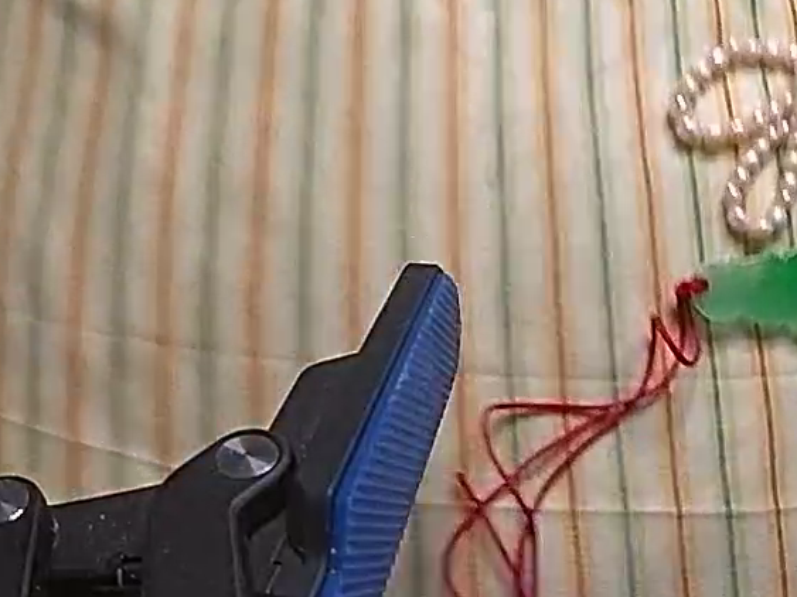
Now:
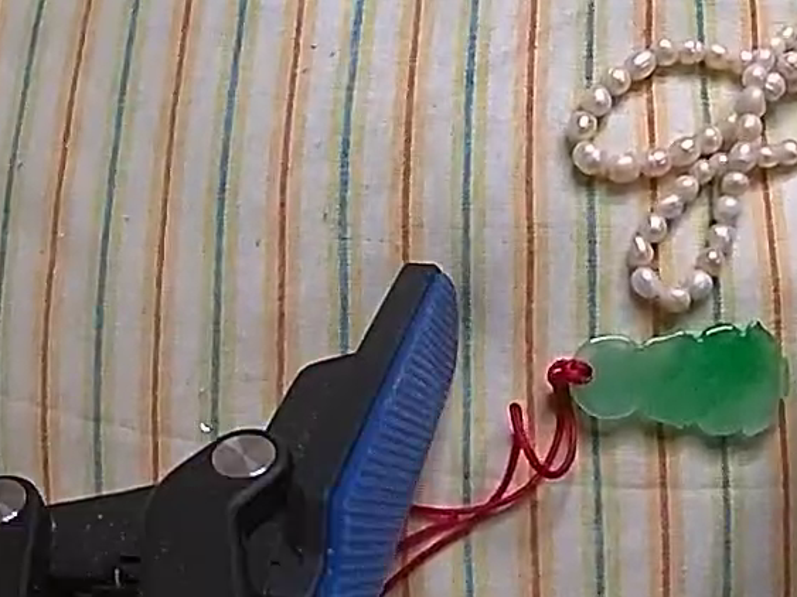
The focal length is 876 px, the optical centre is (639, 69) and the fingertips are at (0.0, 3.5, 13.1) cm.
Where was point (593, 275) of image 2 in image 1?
[699, 215]
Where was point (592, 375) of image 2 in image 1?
[708, 288]
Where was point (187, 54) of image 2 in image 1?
[364, 68]
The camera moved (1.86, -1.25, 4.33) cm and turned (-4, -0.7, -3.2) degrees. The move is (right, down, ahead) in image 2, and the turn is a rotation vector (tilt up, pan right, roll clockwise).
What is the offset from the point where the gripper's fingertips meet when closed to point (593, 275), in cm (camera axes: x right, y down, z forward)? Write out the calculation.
In image 1: (699, 215)
Lens distortion: small
Corrected for the turn = (699, 215) rotated by (4, 0.7, 3.2) degrees = (703, 156)
Parallax in y = 156 − 275 = -119 px
Pixels from centre = 156 − 69 = 87 px
Depth = (focal length × move down − pixels from centre × move ahead) ÷ parallax = (876 × (-1.25) − 87 × 4.33) ÷ (-119) = (-1095 − 376.71) ÷ (-119) = -1471.71 ÷ (-119) = 12.4 cm
Right of the camera = (x − centre x) × depth ÷ focal length = (593 − 639) × 12.4 ÷ 876 = -0.7 cm
Down from the camera = (y − centre y) × depth ÷ focal length = (275 − 69) × 12.4 ÷ 876 = 2.9 cm
Offset = (right, down, depth) − fingertips = (-0.7, 2.9, 12.4) − (0.0, 3.5, 13.1) = (-0.7, -0.6, -0.7) cm
Between the fingers? yes
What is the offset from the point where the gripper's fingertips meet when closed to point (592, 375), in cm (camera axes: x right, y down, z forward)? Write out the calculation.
In image 1: (708, 288)
Lens distortion: small
Corrected for the turn = (708, 288) rotated by (4, 0.7, 3.2) degrees = (707, 228)
Parallax in y = 228 − 375 = -147 px
Pixels from centre = 228 − 69 = 159 px
Depth = (focal length × move down − pixels from centre × move ahead) ÷ parallax = (876 × (-1.25) − 159 × 4.33) ÷ (-147) = (-1095 − 688.47) ÷ (-147) = -1783.47 ÷ (-147) = 12.1 cm
Right of the camera ≈ -0.7 cm
Down from the camera ≈ 4.5 cm
Offset = (right, down, depth) − fingertips = (-0.7, 4.5, 12.1) − (0.0, 3.5, 13.1) = (-0.7, 1.0, -1.0) cm
Between the fingers? yes
